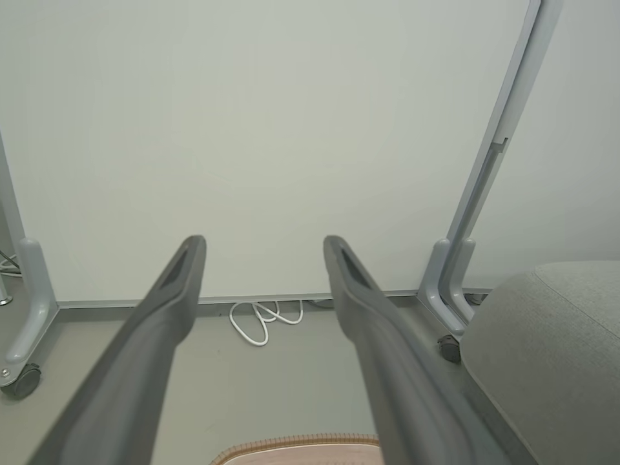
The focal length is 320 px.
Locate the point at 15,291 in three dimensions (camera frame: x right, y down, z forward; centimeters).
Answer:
(-79.8, 16.4, 75.8)

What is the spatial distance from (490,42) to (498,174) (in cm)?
29.9

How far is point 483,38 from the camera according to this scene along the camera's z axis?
24.62 inches

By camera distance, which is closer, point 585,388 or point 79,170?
point 585,388

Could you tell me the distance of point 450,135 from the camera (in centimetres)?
71.0

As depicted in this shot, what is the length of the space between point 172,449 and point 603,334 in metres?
0.68

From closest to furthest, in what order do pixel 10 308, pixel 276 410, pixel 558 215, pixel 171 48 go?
pixel 171 48, pixel 276 410, pixel 10 308, pixel 558 215

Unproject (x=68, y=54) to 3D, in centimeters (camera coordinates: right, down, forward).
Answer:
(-39.4, -29.2, 45.4)

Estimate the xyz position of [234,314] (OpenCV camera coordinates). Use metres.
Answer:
(-0.201, 0.220, 0.826)

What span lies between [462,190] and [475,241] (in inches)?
6.71

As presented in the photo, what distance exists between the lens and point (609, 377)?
1.372 ft

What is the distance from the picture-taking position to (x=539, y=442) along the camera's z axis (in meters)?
0.49

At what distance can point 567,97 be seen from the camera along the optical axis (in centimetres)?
73.6

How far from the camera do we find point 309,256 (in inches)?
30.26

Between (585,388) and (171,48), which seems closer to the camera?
(585,388)

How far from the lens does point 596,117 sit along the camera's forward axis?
0.78m

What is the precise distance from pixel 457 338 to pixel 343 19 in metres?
0.76

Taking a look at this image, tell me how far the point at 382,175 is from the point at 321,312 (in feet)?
1.35

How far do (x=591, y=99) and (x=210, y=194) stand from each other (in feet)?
2.93

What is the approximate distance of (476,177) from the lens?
782mm

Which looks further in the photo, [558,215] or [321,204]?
[558,215]

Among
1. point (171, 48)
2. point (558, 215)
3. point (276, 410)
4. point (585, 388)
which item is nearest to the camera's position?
point (585, 388)

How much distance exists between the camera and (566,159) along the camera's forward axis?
0.82 metres
